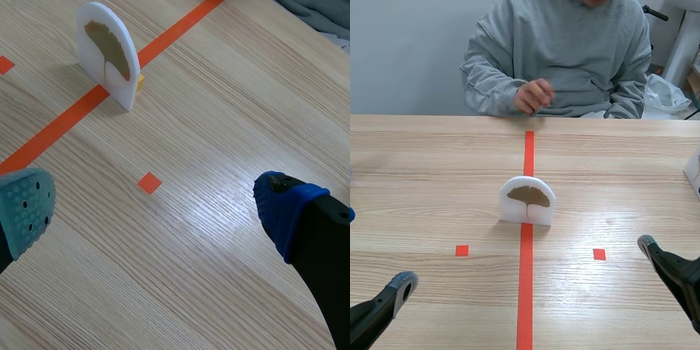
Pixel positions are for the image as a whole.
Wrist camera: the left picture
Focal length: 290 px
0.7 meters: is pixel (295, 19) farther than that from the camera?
No.

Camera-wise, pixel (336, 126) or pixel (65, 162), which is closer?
Pixel (65, 162).

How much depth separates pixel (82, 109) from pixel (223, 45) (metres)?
0.084 meters.

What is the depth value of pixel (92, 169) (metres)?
0.302 meters.

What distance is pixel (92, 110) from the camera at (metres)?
0.327 meters.

